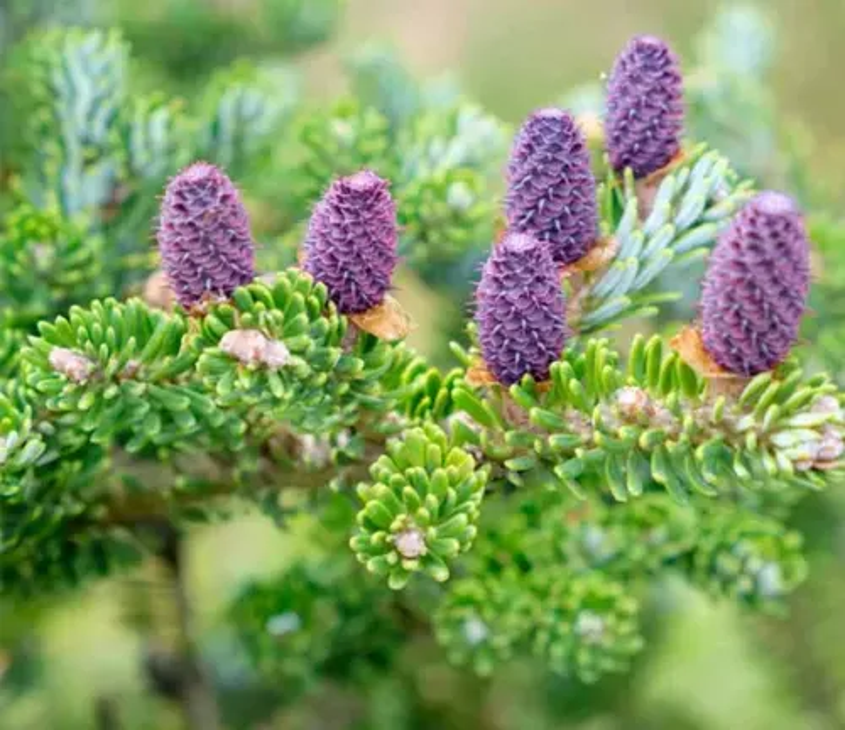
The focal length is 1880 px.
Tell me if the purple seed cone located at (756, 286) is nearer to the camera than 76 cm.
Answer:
yes
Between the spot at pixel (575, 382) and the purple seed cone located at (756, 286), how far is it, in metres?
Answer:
roughly 0.057 m
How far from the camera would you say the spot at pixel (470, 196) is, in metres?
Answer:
The depth is 0.671 m.
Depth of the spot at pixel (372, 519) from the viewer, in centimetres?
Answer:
I'd say 51.8 cm.
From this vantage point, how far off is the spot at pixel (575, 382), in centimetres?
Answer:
I'd say 51.8 cm.
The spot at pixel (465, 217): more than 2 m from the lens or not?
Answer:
no
